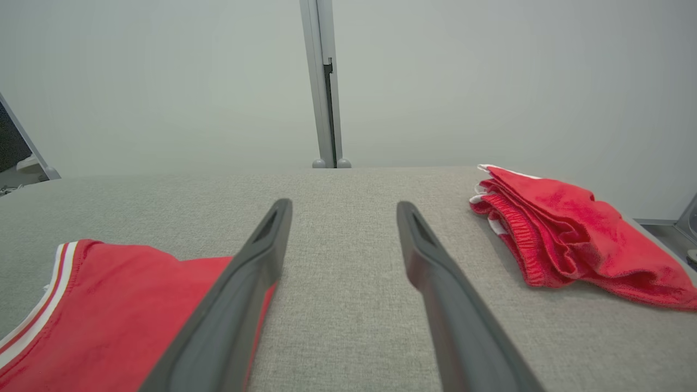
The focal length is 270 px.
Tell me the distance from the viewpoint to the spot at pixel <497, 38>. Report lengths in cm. 55.8 cm
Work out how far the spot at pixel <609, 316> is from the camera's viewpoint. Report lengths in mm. 205 mm
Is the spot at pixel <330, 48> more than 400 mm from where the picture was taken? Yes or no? Yes
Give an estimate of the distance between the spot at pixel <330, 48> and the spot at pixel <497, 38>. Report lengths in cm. 36.2 cm
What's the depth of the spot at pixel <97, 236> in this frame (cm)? 32.1 cm
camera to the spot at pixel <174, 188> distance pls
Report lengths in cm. 42.6 cm
